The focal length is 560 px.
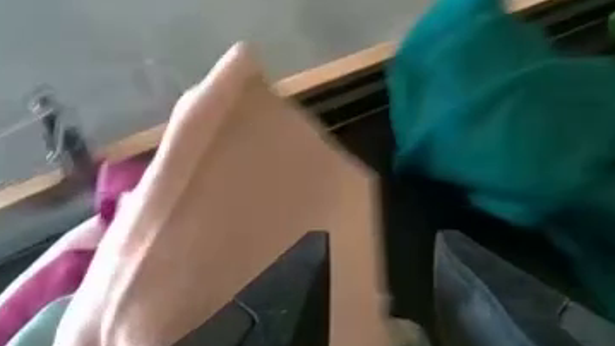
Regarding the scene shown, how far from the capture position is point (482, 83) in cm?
29.8

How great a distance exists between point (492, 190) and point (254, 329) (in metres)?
0.24

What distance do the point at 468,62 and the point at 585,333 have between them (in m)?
0.26

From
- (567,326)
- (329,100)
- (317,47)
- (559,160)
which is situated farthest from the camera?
(317,47)

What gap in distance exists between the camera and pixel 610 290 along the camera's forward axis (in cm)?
29.7

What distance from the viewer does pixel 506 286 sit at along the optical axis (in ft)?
0.26

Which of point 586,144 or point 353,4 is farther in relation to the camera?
point 353,4

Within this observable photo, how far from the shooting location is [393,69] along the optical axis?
321mm

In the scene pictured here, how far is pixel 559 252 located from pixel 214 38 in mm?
1102

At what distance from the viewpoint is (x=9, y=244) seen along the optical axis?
0.31 meters

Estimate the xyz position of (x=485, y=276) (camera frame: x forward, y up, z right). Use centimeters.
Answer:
(8.1, -1.5, 2.7)

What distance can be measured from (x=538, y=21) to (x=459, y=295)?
35.2 cm

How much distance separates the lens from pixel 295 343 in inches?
2.55

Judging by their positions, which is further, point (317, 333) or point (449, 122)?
point (449, 122)

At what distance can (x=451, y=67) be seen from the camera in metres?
0.30

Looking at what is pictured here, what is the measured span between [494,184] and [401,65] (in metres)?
0.09

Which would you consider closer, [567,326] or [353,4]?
[567,326]

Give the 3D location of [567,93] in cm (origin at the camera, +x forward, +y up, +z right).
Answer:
(30.1, 4.5, 14.6)

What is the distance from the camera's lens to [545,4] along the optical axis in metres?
0.39

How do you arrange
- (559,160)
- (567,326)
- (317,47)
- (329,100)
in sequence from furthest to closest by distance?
(317,47) > (329,100) > (559,160) > (567,326)

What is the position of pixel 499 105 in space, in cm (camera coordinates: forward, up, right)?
(29.0, 3.6, 10.3)

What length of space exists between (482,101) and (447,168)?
0.04 m

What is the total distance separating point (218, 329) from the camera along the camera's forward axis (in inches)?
2.64
